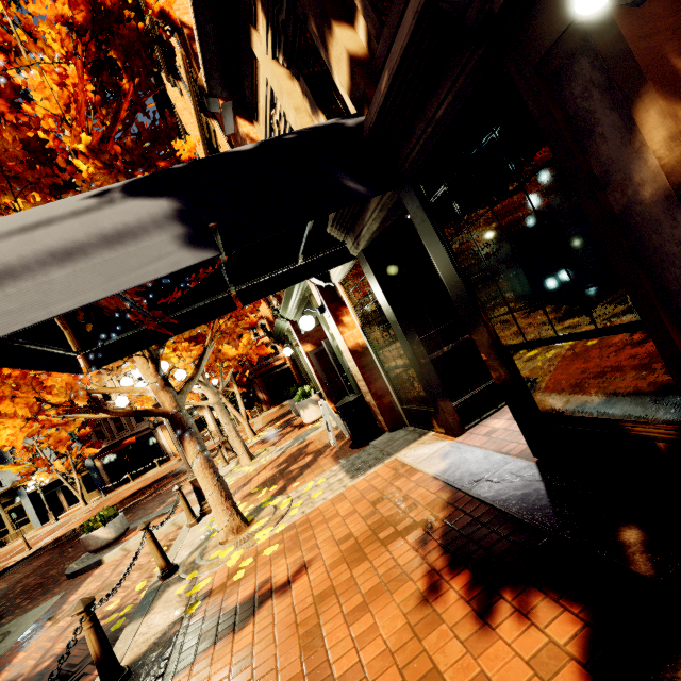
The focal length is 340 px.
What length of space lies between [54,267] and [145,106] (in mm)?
5430

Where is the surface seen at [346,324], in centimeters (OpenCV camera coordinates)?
(11, -32, 661)

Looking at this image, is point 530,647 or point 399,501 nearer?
point 530,647

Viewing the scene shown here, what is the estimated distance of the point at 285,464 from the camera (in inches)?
324

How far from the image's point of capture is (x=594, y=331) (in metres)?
2.33

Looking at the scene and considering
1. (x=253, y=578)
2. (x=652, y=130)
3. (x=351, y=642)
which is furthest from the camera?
(x=253, y=578)

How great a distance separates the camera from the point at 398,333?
4988 millimetres

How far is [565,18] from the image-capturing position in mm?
1690

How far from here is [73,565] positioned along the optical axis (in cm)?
861

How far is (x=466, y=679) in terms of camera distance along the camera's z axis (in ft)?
5.93

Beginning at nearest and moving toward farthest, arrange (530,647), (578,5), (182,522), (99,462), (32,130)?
1. (578,5)
2. (530,647)
3. (32,130)
4. (182,522)
5. (99,462)

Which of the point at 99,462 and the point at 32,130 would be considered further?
the point at 99,462

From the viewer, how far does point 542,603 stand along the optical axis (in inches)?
79.0

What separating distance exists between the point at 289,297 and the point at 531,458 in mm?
6912

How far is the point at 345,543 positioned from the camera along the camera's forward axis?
3.63 meters

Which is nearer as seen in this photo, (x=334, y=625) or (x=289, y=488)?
(x=334, y=625)

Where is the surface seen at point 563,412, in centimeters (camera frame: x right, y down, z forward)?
(193, 62, 295)

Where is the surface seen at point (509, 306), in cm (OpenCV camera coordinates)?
(145, -29, 293)

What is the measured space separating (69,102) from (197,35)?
86.5 inches

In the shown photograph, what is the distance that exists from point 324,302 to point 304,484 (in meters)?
3.35

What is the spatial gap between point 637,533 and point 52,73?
7915 mm

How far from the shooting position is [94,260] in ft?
8.30

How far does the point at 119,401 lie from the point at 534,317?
7799 mm
